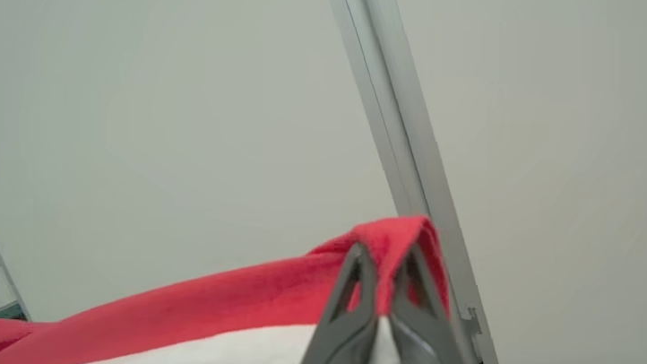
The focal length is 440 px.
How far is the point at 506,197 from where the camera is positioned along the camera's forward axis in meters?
0.448

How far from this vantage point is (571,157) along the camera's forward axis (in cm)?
40.7

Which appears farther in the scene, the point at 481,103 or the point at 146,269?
the point at 146,269

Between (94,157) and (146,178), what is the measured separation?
0.125 meters

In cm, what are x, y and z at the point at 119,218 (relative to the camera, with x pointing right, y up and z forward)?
(-34.1, -6.2, 78.8)

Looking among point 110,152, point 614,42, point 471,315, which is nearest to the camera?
point 614,42

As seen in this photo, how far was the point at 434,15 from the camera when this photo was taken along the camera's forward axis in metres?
0.456

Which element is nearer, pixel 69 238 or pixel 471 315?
pixel 471 315

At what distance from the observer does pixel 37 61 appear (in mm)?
812

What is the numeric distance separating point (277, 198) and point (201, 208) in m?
0.143

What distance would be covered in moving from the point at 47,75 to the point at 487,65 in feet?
2.388

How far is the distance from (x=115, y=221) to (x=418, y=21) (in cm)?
60.9

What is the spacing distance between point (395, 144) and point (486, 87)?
0.387 ft

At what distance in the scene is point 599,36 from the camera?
37.8 cm

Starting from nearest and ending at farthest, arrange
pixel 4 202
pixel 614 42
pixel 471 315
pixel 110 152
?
pixel 614 42 → pixel 471 315 → pixel 110 152 → pixel 4 202

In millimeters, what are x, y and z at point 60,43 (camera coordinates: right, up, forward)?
(-417, 220, 768)

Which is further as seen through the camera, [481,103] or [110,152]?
[110,152]

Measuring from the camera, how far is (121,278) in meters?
0.825

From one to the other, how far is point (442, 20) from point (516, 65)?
91 mm

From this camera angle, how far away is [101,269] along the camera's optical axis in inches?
33.49

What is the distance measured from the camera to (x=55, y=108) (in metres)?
0.813

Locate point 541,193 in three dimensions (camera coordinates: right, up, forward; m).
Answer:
(0.223, -0.010, 0.428)

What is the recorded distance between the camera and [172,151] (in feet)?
2.246
